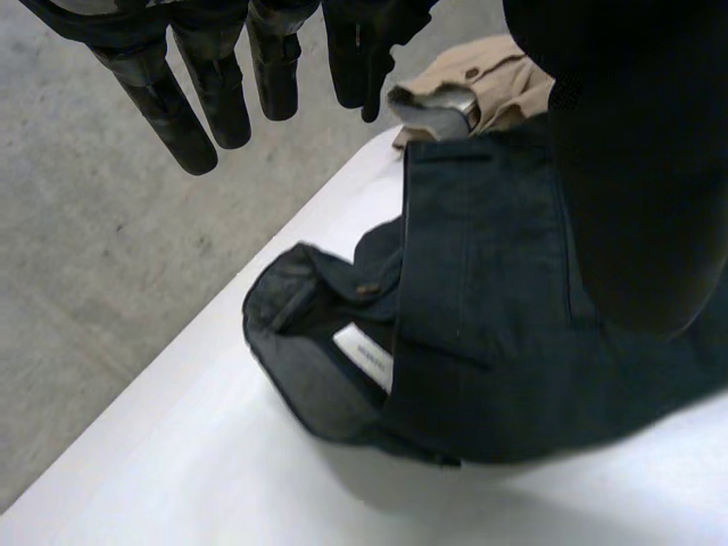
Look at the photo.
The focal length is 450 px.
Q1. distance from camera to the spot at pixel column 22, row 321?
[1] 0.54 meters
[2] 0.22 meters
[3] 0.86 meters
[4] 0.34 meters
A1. [1]

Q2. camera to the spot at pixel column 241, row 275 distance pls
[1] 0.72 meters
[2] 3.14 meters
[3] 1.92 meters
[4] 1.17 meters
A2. [1]

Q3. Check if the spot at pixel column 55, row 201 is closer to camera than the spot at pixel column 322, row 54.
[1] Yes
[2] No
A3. [1]

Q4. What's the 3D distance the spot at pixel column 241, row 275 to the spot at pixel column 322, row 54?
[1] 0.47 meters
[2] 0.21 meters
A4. [1]

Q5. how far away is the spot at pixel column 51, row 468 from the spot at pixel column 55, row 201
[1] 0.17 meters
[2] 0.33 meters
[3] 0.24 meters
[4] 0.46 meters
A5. [2]

